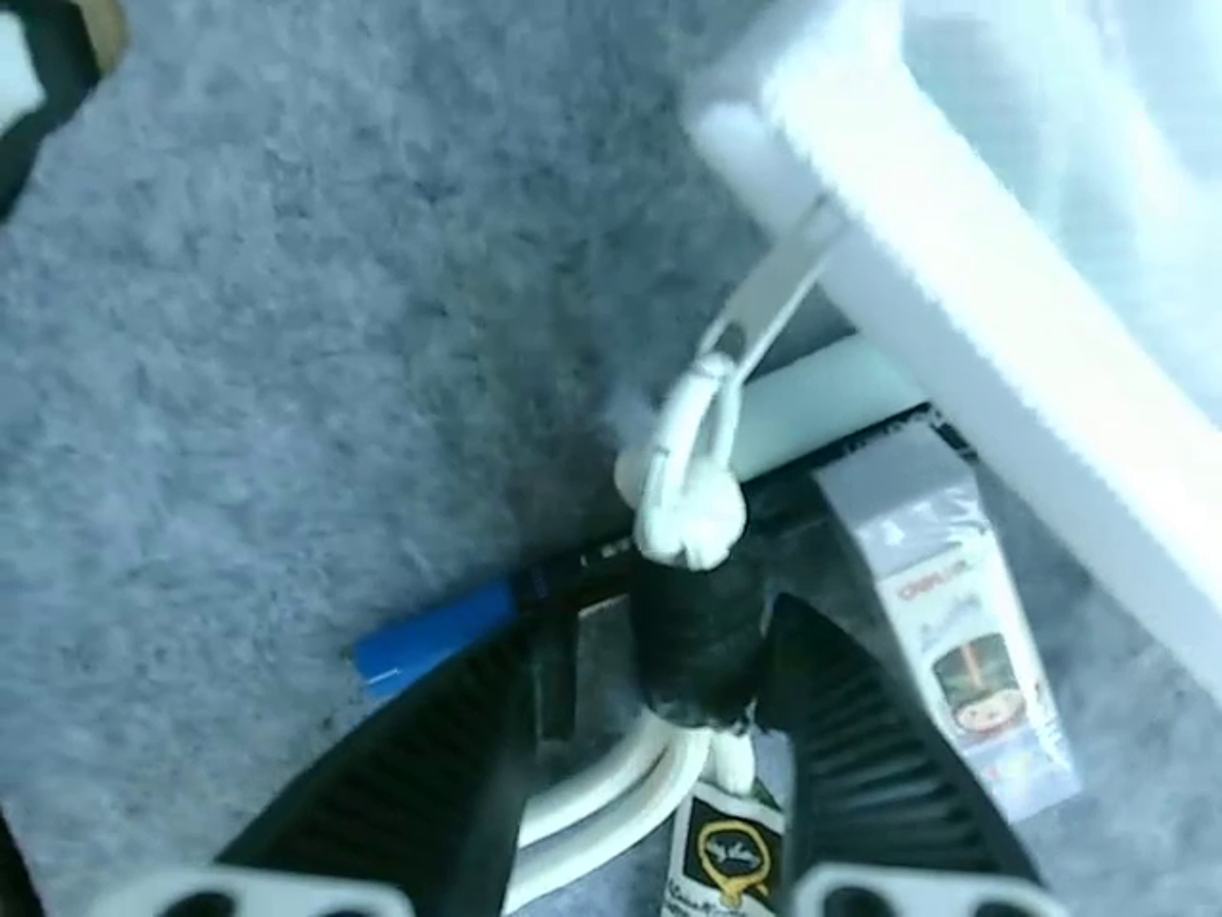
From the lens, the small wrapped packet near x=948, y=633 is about 0.108 metres away.
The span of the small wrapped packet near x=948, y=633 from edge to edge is 0.016 metres.
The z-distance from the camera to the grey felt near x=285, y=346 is 0.115 metres.
